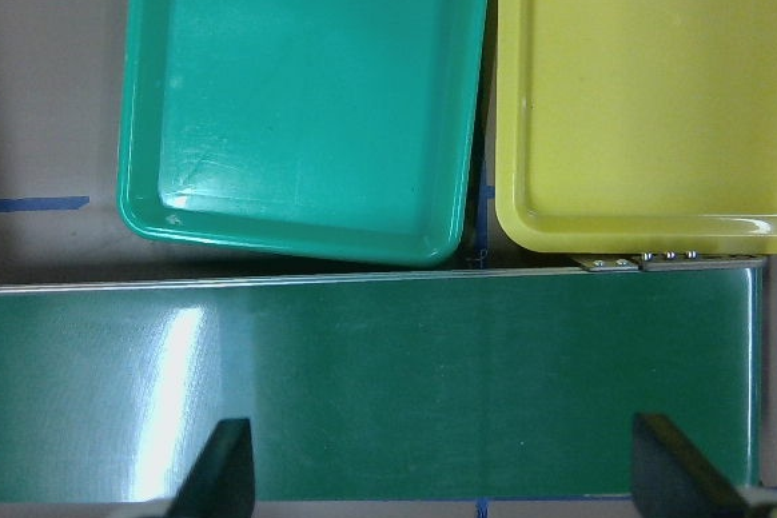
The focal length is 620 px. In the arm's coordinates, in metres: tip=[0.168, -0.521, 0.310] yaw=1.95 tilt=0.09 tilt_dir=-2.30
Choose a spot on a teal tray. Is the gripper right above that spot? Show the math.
Teal tray: at (306, 22)
Where the gripper would land: (427, 284)
Error right in the image ≈ -0.085 m
Error up in the image ≈ 0.188 m
Image right, in the arm's axes = (cos(yaw), sin(yaw)) = (cos(1.95), sin(1.95)) = (-0.370, 0.929)
Image up, in the arm's axes = (-sin(yaw), cos(yaw)) = (-0.929, -0.370)
Move = error right × image right + error up × image up = -0.085 × (-0.370, 0.929) + 0.188 × (-0.929, -0.370) = (-0.143, -0.149) m
Target = tip + move = (0.168, -0.521) + (-0.143, -0.149) = (0.025, -0.670) m
Length of the move = √((-0.143)² + (-0.149)²) = 0.207 m
Lined up (within 0.02 m)? 0.207 ≥ 0.02, so no
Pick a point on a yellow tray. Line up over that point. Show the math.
Yellow tray: at (657, 124)
Where the gripper would land: (427, 284)
Error right in the image ≈ 0.171 m
Error up in the image ≈ 0.105 m
Image right, in the arm's axes = (cos(yaw), sin(yaw)) = (cos(1.95), sin(1.95)) = (-0.370, 0.929)
Image up, in the arm's axes = (-sin(yaw), cos(yaw)) = (-0.929, -0.370)
Move = error right × image right + error up × image up = 0.171 × (-0.370, 0.929) + 0.105 × (-0.929, -0.370) = (-0.161, 0.120) m
Target = tip + move = (0.168, -0.521) + (-0.161, 0.120) = (0.007, -0.401) m
Length of the move = √((-0.161)² + 0.120²) = 0.201 m
Lined up already (within 0.02 m)? 0.201 ≥ 0.02, so no
